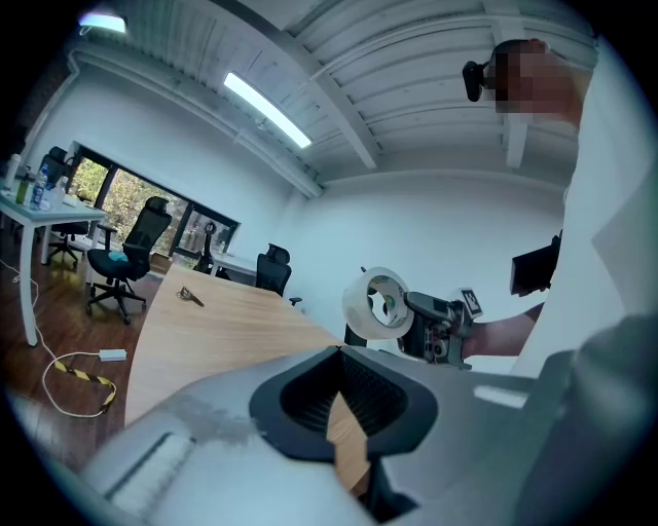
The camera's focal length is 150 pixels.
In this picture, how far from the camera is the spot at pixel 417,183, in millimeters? 1549 millimeters
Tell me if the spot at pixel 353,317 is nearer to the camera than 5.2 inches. No
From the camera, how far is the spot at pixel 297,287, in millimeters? 2213 millimeters
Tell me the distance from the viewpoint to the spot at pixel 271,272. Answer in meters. 1.621 meters
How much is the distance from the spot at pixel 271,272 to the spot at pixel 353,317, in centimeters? 154.7 centimeters
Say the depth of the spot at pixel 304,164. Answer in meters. 2.698 meters
